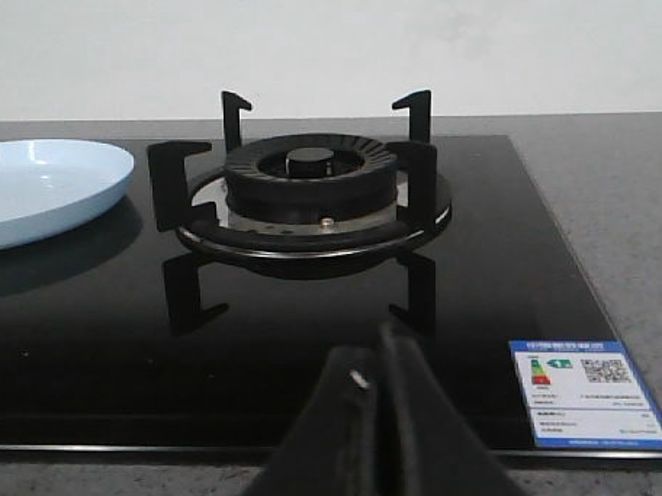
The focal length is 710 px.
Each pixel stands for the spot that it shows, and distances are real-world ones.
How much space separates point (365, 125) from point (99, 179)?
11.07 inches

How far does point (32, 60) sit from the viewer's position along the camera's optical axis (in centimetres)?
73.1

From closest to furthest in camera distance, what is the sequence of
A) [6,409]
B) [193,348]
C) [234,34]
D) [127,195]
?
[6,409] → [193,348] → [127,195] → [234,34]

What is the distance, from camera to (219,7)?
693 millimetres

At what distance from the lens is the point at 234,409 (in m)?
0.271

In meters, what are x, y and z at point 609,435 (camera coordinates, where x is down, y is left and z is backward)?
(0.063, -0.094, -0.243)

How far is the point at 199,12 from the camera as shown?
0.696 m

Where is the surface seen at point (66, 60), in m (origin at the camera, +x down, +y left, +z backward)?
(-0.190, 0.267, -0.728)

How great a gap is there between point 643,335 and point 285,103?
19.34 inches

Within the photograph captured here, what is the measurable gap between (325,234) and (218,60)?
38.7 cm

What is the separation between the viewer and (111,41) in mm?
716

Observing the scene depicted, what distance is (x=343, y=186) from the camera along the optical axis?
0.411m

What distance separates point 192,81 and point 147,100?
0.053 metres

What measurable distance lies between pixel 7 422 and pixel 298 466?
0.741ft

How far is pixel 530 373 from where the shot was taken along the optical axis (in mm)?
278

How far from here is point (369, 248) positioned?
0.386 m

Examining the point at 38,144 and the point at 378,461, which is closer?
the point at 378,461

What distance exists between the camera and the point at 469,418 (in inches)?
10.09

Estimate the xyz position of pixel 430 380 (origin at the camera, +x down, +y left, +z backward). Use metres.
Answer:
(0.018, -0.014, -0.100)

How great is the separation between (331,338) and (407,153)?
12.0 centimetres

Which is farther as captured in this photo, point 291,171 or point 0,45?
point 0,45

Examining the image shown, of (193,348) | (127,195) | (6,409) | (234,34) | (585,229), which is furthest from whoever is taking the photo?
(234,34)

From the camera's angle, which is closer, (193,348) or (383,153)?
(193,348)
